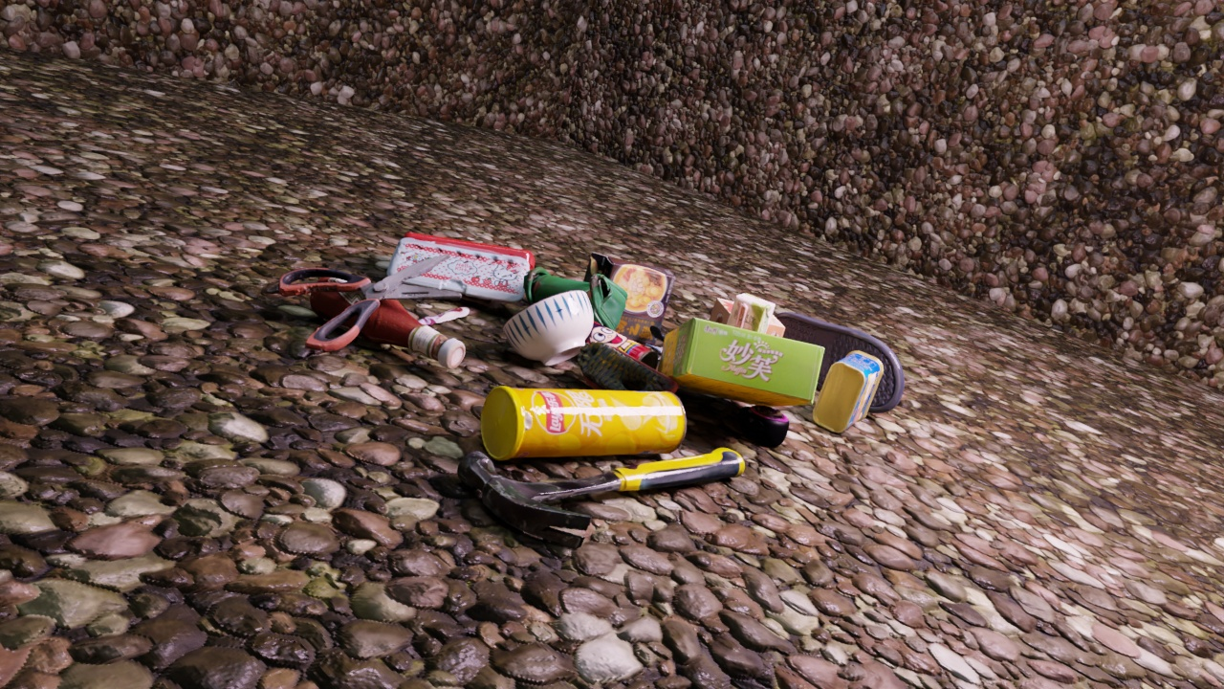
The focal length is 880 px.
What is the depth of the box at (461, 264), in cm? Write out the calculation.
Endpoints: (391, 257), (525, 278)
Actual span ≈ 20.1 cm
Apparent span = √((525 - 391)² + (278 - 257)²) = 136 px
Distance from the camera = focal length × actual span / apparent span = 880 × 20.1 / 136 = 130.1 cm
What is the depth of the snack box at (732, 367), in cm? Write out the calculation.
Endpoints: (664, 345), (818, 381)
Actual span ≈ 19.5 cm
Apparent span = √((818 - 664)² + (381 - 345)²) = 158 px
Distance from the camera = focal length × actual span / apparent span = 880 × 19.5 / 158 = 108.6 cm
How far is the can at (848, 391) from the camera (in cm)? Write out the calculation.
Endpoints: (865, 352), (832, 432)
Actual span ≈ 12.0 cm
Apparent span = √((865 - 832)² + (432 - 352)²) = 87 px
Distance from the camera = focal length × actual span / apparent span = 880 × 12.0 / 87 = 121.4 cm
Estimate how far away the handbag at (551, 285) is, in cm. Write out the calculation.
Endpoints: (526, 275), (625, 307)
Actual span ≈ 14.7 cm
Apparent span = √((625 - 526)² + (307 - 275)²) = 104 px
Distance from the camera = focal length × actual span / apparent span = 880 × 14.7 / 104 = 124.4 cm
